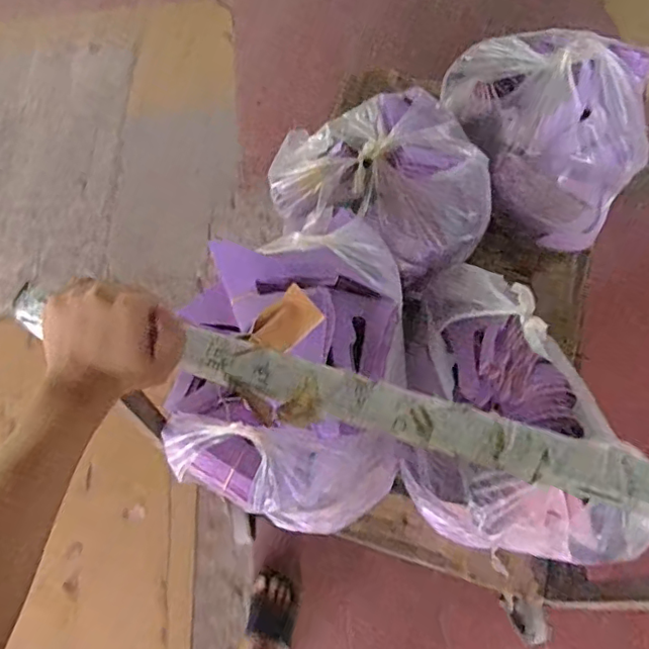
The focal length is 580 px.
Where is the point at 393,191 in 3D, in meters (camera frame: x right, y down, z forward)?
(0.131, -0.254, 1.088)

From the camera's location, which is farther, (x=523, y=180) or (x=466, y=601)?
(x=466, y=601)

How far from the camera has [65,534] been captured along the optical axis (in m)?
1.40

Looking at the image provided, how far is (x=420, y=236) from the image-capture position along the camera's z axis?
113.2cm

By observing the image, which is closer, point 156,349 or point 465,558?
point 156,349

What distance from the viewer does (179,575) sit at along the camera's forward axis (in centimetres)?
141.4

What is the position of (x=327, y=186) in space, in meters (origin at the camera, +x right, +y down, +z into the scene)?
(0.004, -0.275, 1.131)

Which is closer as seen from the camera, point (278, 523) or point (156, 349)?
point (156, 349)

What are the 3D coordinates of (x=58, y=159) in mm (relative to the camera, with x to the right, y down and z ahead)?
(-897, -556, 1870)

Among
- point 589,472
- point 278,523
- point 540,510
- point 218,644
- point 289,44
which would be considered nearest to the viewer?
point 589,472

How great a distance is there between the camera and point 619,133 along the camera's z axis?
46.81 inches

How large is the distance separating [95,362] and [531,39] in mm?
1237

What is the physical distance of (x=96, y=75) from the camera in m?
2.05

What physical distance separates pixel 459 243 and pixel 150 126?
1.22 m

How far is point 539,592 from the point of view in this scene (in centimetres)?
113.6

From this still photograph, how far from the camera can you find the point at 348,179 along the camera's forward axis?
1117 millimetres

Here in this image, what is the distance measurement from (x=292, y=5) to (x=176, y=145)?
93.8 centimetres

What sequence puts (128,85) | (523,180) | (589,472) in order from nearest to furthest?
(589,472) → (523,180) → (128,85)

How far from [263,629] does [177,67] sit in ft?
5.80

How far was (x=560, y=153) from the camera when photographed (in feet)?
3.88

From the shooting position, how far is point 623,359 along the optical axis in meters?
1.93

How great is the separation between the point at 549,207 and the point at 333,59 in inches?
55.27

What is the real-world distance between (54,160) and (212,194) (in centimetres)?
56.4
